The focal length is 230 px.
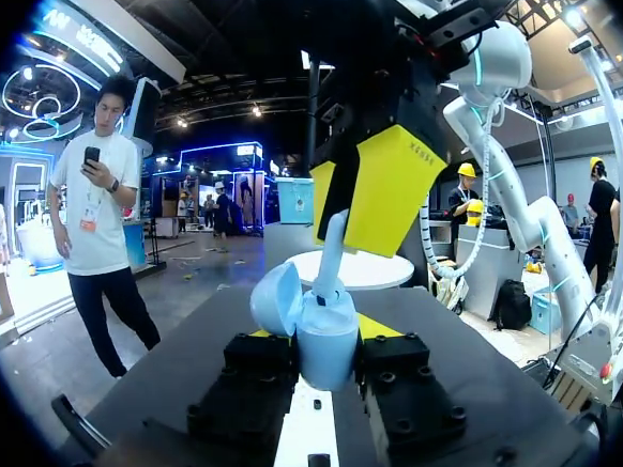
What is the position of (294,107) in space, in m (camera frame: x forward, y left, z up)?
(5.112, 0.466, 3.215)

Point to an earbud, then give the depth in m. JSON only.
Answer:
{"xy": [334, 249], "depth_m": 0.077}

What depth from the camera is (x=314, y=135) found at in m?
2.860

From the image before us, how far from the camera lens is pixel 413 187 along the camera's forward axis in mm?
61

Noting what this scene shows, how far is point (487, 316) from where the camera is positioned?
4.870 feet

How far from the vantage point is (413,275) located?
1.037 meters

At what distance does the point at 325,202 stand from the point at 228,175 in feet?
21.971

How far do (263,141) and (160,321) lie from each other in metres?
5.403

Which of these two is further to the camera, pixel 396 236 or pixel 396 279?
pixel 396 279

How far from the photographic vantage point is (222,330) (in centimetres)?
43.5

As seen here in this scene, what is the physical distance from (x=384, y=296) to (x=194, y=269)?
10.572 ft

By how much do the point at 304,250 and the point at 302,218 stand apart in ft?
0.784

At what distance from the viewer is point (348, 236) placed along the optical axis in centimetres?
6.8

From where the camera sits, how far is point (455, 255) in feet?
7.020

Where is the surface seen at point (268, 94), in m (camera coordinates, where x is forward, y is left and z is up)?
(4.927, 1.167, 3.553)

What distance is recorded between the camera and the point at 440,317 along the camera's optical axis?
465 mm

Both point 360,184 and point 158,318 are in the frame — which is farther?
point 158,318

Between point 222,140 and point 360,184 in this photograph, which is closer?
point 360,184
